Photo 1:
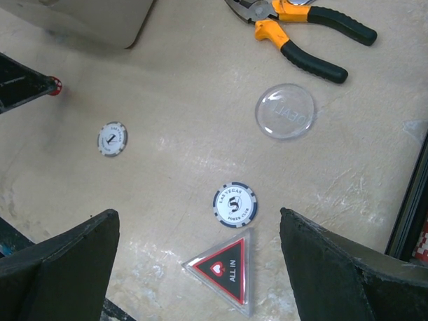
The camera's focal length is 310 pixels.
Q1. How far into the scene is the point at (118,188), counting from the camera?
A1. 32.0 cm

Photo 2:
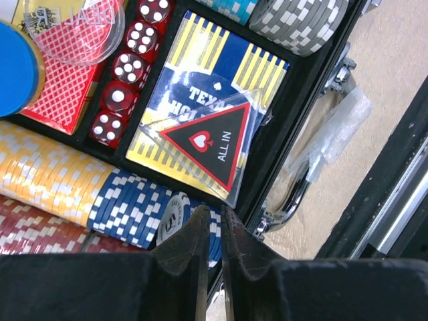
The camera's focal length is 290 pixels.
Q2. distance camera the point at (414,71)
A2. 20.1 cm

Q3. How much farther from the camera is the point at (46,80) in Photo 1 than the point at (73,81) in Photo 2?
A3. 17.9 cm

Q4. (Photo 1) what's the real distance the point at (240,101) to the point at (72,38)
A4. 25.6 cm

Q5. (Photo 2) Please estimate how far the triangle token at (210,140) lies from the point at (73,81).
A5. 8.3 cm

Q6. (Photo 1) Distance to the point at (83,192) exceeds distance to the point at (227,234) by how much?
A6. 6.8 cm

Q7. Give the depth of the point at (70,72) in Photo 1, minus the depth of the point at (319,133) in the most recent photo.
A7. 18.6 cm

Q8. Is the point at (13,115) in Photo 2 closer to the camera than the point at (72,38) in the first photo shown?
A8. Yes

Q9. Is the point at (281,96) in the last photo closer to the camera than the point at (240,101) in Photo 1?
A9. Yes

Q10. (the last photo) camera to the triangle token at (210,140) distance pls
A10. 16.5 cm

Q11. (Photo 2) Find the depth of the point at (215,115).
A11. 16.2 cm

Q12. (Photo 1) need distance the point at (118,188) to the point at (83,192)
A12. 5.0 cm

